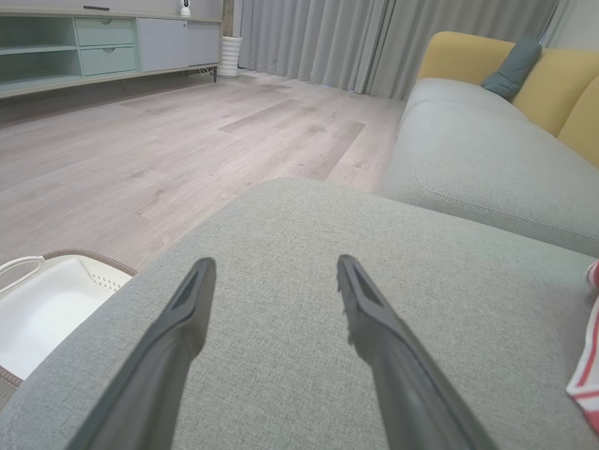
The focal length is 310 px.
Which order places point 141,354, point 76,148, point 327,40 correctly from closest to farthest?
point 141,354 → point 76,148 → point 327,40

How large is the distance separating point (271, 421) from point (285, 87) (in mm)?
3305

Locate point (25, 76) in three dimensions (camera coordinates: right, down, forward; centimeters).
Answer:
(-142.1, -77.7, 147.5)

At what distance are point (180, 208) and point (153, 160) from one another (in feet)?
1.356

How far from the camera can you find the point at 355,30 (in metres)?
3.294

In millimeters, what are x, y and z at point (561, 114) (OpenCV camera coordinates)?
(1143, -481, 1413)

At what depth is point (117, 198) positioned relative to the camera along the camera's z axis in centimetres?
100.2

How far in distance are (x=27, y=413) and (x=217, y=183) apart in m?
1.088

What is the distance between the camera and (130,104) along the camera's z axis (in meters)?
1.934

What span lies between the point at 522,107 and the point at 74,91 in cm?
284.1

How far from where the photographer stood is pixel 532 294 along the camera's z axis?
0.312 meters

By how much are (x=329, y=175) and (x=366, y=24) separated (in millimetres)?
2581

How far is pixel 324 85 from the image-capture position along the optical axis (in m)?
3.616

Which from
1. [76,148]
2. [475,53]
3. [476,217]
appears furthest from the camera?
[475,53]

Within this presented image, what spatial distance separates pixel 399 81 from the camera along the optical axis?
3405 millimetres

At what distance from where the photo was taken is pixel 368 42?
129.33 inches

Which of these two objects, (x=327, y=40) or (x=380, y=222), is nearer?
(x=380, y=222)

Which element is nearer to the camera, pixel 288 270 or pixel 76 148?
pixel 288 270

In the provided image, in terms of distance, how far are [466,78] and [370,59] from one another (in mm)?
1243

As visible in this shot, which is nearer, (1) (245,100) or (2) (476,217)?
(2) (476,217)

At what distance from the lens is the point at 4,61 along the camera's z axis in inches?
55.21

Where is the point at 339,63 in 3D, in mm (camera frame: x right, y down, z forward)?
(429, -1767, 3484)

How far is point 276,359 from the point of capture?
216 mm
